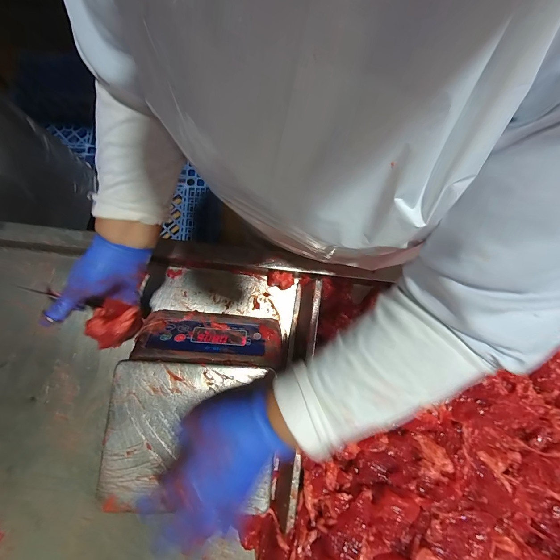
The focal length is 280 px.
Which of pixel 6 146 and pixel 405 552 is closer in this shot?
pixel 405 552

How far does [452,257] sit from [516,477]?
0.384 metres

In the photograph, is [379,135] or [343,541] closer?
[379,135]

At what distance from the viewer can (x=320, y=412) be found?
24.8 centimetres

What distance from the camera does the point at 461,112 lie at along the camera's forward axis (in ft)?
0.460

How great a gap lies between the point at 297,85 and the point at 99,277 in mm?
332

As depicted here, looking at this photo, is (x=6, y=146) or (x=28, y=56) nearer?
(x=6, y=146)

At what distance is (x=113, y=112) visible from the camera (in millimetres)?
330

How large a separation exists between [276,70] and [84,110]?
1.452m

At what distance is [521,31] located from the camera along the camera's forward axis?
4.36 inches

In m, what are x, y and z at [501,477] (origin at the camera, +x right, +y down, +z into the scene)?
(0.298, 0.265, 0.377)

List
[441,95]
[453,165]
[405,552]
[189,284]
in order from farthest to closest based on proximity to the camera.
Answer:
[189,284] > [405,552] > [453,165] > [441,95]

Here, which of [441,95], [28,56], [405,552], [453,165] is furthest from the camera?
[28,56]

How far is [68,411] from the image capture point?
49.3cm

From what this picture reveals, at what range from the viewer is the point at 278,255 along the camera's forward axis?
1.692ft

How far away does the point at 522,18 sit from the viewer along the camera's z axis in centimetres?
10.9

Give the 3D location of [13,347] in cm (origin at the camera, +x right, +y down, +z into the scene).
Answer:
(-46.3, 11.7, 48.7)

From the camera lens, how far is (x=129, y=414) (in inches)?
14.88

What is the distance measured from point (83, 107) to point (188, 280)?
1194mm

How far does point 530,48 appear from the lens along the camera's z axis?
113 millimetres

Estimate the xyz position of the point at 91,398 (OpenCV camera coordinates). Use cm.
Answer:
(-33.4, 21.0, 49.7)

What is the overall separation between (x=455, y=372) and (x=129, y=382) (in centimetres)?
38.7

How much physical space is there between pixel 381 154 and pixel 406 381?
17.5 centimetres
